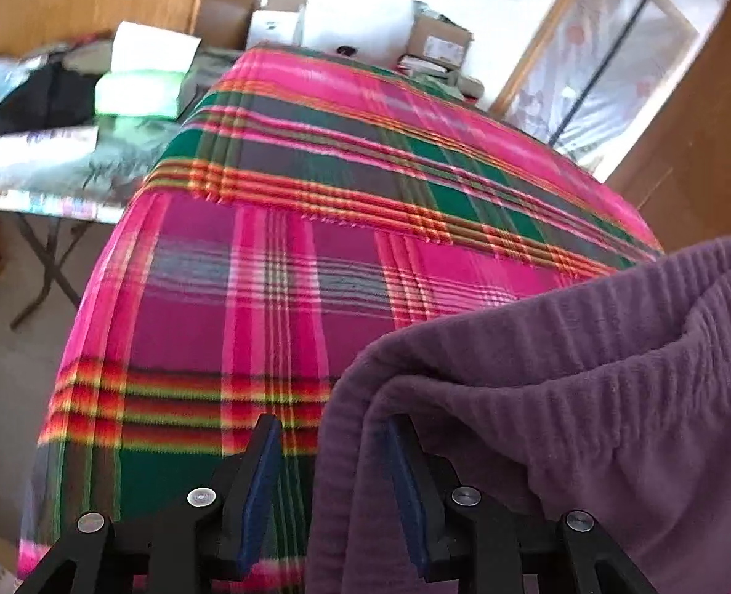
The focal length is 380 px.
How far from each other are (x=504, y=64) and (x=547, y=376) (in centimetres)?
149.5

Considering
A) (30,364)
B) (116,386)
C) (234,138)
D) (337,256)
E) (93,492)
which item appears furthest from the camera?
(30,364)

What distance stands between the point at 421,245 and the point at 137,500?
19.8 centimetres

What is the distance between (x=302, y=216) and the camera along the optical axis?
0.21 metres

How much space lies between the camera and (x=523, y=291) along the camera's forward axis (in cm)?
24.7

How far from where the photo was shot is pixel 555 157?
540 millimetres

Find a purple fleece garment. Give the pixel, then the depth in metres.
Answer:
[587, 426], 0.092 metres

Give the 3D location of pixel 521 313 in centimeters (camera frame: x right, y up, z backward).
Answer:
(4.5, -0.4, -10.3)

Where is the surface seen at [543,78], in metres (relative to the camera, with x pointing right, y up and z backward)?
(0.836, 1.024, -1.417)

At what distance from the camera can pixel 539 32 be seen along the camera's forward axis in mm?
1055

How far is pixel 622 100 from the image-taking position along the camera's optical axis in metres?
1.39

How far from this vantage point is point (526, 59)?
1152 mm

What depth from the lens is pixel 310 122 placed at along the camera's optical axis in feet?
0.92

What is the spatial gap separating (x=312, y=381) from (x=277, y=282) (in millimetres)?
50

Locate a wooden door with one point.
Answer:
(723, 106)

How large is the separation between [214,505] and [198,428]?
0.188 feet

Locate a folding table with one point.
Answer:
(33, 192)

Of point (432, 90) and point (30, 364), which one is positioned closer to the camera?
point (432, 90)

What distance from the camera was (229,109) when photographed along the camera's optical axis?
24.8 centimetres
